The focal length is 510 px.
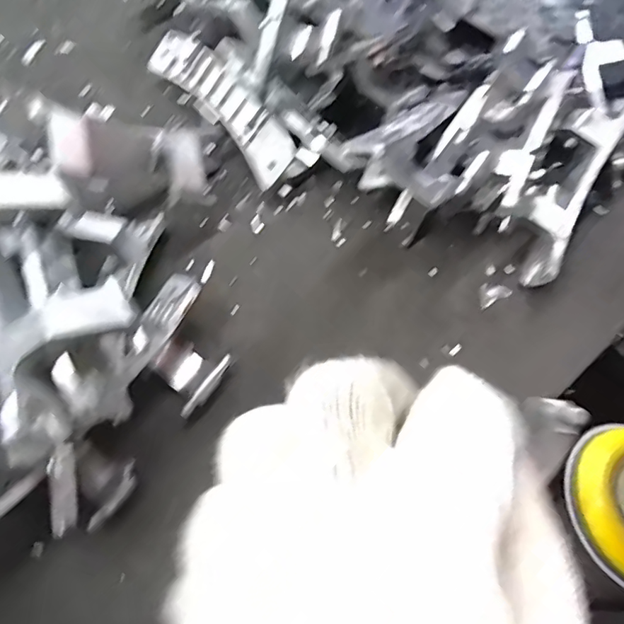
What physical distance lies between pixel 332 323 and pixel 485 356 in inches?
3.76

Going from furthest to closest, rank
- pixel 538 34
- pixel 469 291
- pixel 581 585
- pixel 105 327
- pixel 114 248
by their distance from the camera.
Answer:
pixel 538 34 > pixel 469 291 > pixel 114 248 > pixel 105 327 > pixel 581 585

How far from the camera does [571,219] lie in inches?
12.85

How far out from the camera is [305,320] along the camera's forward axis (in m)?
0.32

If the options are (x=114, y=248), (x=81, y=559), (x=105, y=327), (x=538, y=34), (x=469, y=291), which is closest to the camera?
(x=105, y=327)

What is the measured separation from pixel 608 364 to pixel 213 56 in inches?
17.60

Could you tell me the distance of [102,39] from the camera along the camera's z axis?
1.414ft

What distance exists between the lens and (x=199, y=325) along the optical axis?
32.3 cm

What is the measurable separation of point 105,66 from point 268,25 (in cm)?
17.8

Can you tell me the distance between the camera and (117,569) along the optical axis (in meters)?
0.26

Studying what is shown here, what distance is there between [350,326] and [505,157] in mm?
147

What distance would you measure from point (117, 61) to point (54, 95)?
0.06m

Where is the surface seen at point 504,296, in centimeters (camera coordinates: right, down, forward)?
(12.6, -1.0, 33.3)

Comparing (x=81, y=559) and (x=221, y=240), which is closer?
(x=81, y=559)

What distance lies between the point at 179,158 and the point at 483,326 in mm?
220

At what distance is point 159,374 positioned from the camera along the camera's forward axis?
11.67 inches

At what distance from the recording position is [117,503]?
0.866ft

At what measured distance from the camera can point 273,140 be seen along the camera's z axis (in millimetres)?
348

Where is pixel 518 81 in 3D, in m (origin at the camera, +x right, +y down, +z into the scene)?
(0.137, -0.153, 0.339)

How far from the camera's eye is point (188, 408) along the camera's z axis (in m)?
0.29

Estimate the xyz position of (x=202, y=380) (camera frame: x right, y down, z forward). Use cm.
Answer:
(-6.3, 3.9, 29.4)

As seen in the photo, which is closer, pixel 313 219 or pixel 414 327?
pixel 414 327
